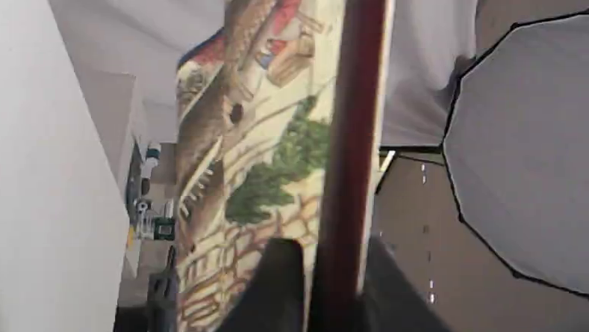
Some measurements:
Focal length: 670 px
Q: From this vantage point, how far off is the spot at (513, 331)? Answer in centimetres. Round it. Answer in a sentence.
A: It's roughly 530 cm from the lens.
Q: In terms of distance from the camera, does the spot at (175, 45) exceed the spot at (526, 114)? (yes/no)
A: No
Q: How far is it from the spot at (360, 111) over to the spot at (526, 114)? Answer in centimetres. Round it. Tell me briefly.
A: Best guess: 249 cm.
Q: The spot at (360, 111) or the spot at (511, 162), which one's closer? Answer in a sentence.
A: The nearer one is the spot at (360, 111).
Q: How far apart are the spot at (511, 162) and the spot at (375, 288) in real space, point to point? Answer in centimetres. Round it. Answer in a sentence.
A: It comes to 245 cm.
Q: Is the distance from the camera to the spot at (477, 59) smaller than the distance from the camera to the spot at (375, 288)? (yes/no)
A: No
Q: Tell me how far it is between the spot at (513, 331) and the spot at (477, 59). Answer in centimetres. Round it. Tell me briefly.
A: 345 cm
